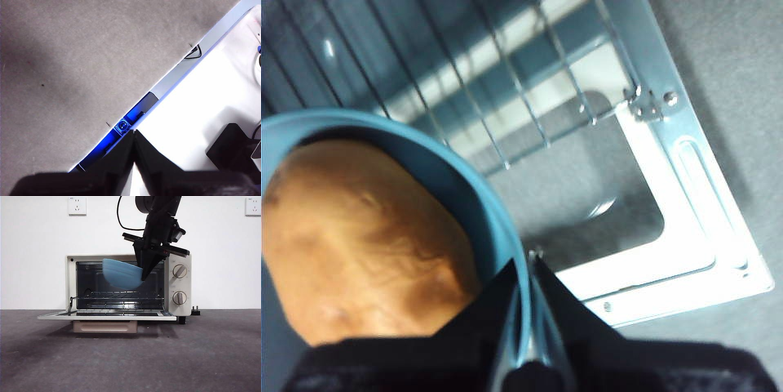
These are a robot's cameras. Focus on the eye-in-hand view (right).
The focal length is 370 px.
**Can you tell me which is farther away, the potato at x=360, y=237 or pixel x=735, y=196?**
pixel x=735, y=196

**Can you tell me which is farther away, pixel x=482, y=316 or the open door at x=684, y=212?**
open door at x=684, y=212

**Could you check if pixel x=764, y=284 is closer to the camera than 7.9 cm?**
No.

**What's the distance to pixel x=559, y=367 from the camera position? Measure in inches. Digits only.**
3.1

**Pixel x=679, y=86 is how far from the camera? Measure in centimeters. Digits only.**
17.5

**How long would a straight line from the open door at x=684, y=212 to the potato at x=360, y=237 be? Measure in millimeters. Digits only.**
153

